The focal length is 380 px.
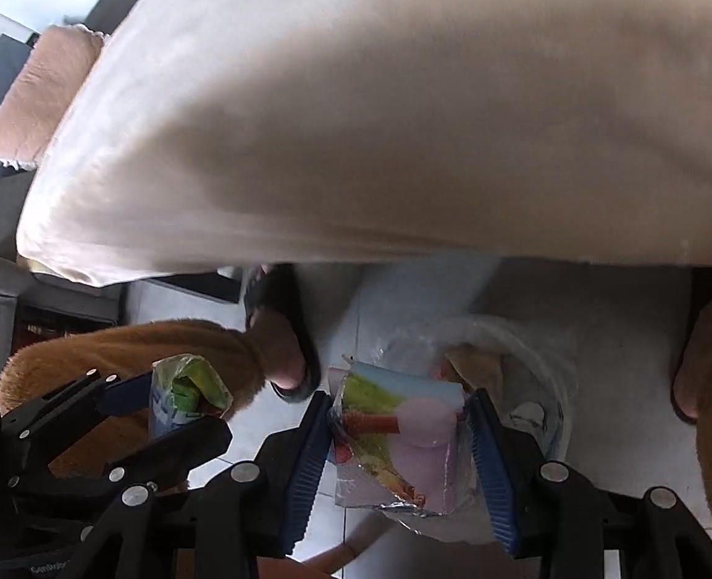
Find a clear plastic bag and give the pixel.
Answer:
(530, 387)

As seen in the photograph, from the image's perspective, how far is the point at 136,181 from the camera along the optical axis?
0.187 m

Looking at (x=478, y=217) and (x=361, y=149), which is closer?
(x=361, y=149)

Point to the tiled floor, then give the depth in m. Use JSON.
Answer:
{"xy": [604, 345], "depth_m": 0.418}

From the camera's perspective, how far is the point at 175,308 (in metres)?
0.916

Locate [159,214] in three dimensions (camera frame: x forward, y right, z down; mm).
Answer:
(226, -132, -50)

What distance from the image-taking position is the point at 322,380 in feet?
2.093

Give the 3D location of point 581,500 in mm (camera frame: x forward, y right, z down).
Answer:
(58, 45, 42)

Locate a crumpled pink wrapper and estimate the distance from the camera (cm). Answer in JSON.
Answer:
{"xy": [402, 436], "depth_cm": 10.1}

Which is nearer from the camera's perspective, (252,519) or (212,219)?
(252,519)

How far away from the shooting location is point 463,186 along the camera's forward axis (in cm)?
15.4

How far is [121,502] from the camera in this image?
0.065 meters

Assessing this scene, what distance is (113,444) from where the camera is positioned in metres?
0.229

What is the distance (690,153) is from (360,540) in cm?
64.9

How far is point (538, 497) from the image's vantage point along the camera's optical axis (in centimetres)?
6.6

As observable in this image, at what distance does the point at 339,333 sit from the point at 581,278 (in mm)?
393

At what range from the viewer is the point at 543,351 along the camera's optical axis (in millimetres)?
329

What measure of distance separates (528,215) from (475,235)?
3.5cm

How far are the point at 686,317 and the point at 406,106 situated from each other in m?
0.493

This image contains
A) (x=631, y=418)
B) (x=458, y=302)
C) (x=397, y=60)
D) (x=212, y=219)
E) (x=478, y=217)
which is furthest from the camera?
(x=458, y=302)
